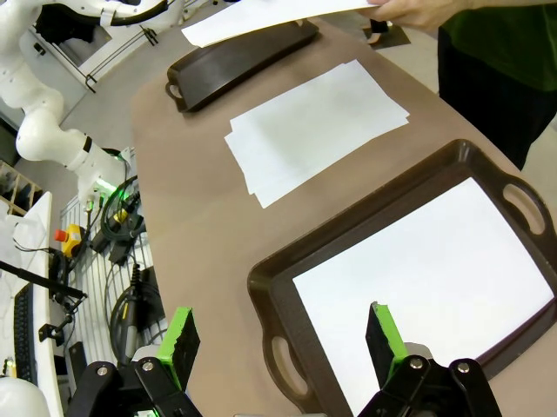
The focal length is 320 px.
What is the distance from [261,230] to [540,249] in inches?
16.22

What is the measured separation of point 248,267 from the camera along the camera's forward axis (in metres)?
0.470

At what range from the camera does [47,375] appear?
2.070 ft

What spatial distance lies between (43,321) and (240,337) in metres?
0.755

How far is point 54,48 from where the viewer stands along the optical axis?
3.182 meters

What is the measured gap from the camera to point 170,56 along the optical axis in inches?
124.19

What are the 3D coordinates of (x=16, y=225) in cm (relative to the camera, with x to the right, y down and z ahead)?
(-114.7, 3.5, 102.0)

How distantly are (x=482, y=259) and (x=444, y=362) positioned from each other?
5.46 inches

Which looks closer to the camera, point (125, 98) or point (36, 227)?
point (36, 227)

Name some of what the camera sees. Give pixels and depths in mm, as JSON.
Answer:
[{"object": "single sheet", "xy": [417, 269], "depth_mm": 369}]

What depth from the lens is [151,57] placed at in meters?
3.387

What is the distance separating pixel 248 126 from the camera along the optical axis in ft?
2.013

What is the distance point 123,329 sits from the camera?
0.626 meters

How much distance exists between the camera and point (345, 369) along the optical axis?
13.68 inches

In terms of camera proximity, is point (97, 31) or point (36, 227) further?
point (97, 31)

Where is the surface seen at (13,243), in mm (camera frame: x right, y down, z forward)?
(-1084, 107, 943)

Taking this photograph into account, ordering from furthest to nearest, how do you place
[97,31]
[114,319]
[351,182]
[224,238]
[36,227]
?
[97,31]
[36,227]
[114,319]
[224,238]
[351,182]

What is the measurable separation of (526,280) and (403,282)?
168 millimetres
